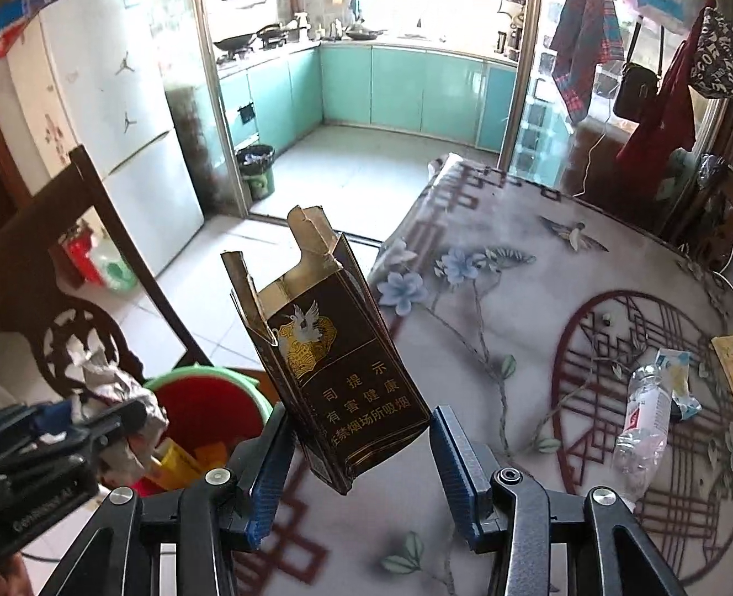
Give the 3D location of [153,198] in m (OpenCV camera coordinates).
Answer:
(-0.994, -0.486, 1.315)

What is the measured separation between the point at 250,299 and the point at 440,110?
8.573 ft

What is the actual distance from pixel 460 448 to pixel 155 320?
158.0 centimetres

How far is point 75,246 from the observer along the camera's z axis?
1.241 m

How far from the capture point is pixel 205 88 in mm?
1225

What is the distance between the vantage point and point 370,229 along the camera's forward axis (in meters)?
1.664

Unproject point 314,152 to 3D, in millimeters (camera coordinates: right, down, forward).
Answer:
(-371, -1057, 2274)

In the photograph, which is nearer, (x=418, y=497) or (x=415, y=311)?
(x=418, y=497)

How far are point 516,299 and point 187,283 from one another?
148.6cm

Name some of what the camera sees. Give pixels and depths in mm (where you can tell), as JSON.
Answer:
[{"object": "plastic bottle", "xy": [643, 422], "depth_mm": 230}, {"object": "pale blue wrapper", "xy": [676, 372]}, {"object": "white crane", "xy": [309, 328], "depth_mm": 104}]

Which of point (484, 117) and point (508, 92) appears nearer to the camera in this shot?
point (508, 92)

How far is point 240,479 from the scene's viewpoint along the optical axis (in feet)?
0.234

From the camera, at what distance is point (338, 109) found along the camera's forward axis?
2522mm

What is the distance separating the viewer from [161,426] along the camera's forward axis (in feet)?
0.578

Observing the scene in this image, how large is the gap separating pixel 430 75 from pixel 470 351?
7.854 ft

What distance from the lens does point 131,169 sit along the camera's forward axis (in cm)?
113.3

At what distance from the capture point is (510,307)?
384 millimetres

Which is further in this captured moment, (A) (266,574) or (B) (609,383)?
(B) (609,383)
